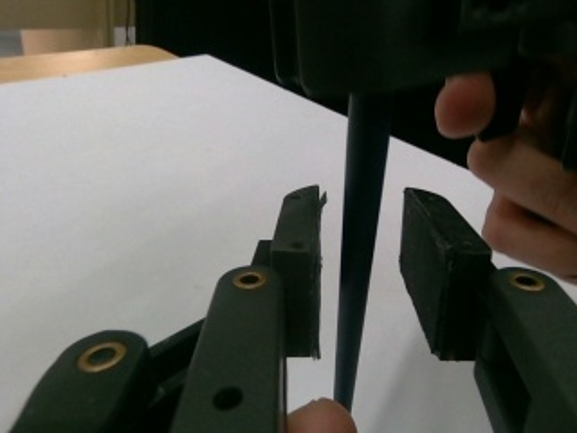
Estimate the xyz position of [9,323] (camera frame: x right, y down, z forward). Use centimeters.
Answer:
(-11.9, 4.6, 17.8)

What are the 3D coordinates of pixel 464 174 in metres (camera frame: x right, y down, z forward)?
(0.187, -0.045, 0.399)

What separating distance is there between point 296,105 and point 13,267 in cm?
31.9

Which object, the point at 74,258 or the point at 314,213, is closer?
the point at 314,213

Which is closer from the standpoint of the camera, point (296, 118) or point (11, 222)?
point (11, 222)

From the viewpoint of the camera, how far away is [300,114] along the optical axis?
1.404 ft

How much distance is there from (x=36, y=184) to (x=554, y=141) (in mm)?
277

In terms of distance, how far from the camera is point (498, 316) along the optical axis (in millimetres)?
67

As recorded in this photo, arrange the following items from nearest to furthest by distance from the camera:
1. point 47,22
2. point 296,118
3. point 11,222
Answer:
point 11,222
point 296,118
point 47,22

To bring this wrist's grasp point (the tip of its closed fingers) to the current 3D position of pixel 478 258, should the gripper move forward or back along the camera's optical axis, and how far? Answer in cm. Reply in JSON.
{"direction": "back", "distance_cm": 3.6}

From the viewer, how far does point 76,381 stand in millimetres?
57

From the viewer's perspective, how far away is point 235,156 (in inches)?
13.06

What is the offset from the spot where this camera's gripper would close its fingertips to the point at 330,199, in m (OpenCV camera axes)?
(0.015, -0.016, 0.200)

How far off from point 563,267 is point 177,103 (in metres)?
0.348

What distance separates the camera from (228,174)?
306 mm

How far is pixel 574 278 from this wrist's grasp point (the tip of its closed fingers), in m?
0.095

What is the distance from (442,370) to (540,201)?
11.7cm

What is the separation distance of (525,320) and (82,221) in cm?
23.5

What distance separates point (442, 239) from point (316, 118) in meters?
0.367

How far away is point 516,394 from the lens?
6.7 centimetres

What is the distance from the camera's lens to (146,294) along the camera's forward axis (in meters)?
0.203

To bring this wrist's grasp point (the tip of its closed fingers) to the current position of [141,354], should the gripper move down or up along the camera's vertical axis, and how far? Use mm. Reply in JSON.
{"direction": "down", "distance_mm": 19}

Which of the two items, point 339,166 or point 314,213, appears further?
point 339,166

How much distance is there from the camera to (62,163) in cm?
27.5

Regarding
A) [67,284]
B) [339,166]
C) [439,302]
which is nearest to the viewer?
[439,302]

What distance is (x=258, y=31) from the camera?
107.7cm

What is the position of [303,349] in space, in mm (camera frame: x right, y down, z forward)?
(4, 29, 84)
